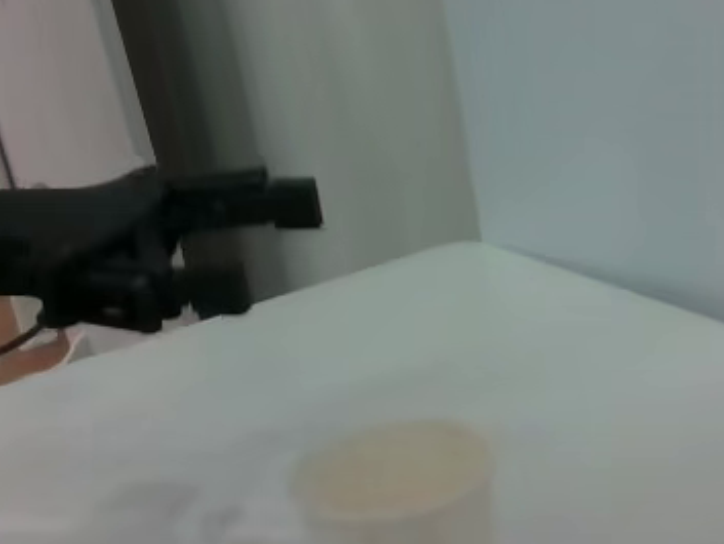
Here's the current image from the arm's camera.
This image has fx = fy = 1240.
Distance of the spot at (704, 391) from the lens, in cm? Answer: 61.0 centimetres
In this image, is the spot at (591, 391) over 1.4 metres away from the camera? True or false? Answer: false
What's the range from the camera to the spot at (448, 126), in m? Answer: 1.147 metres
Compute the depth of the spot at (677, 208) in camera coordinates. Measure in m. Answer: 0.687 metres
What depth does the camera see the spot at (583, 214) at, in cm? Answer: 77.1 centimetres
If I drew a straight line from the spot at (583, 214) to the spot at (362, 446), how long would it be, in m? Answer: 0.365 metres
